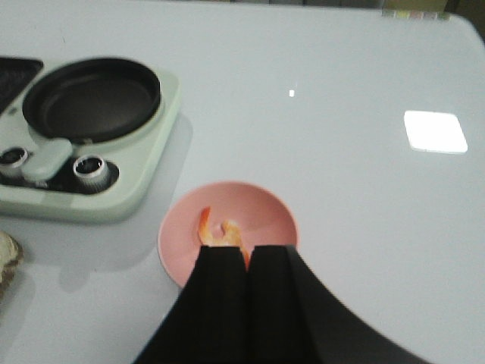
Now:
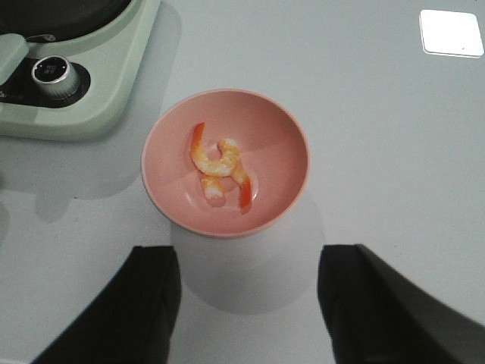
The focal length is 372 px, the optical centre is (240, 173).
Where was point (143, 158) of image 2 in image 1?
[159, 235]
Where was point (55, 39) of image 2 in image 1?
[92, 141]
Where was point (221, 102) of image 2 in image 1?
[224, 190]
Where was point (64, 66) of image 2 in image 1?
[100, 163]
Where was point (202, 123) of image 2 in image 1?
[208, 208]
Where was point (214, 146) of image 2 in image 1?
[218, 226]
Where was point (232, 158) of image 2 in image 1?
[233, 236]
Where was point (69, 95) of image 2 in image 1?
[101, 185]
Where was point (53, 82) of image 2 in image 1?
[90, 175]
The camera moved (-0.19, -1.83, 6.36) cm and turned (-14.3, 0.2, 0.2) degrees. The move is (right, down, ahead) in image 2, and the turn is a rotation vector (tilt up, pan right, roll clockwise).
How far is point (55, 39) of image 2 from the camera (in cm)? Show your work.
Match in image 1: (92, 141)
Lens distortion: small
With the camera's turn undone = (92, 141) rotated by (14.3, -0.2, -0.2) degrees = (82, 44)
Disparity in x = 82 − 55 = 27 px
Pixels from centre = 82 − 240 = -158 px
Depth = (focal length × move right − pixels from centre × move ahead) ÷ disparity = (372 × (-0.19) − (-158) × 6.36) ÷ 27 = (-70.68 − (-1004.88)) ÷ 27 = 934.2 ÷ 27 = 34.6 cm
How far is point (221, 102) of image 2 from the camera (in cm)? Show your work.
Match in image 1: (224, 190)
Lens distortion: small
With the camera's turn undone = (224, 190) rotated by (14.3, -0.2, -0.2) degrees = (222, 96)
Disparity in y = 96 − 102 = -6 px, too small to triangulate
Depth by eye ≈ 33.3 cm
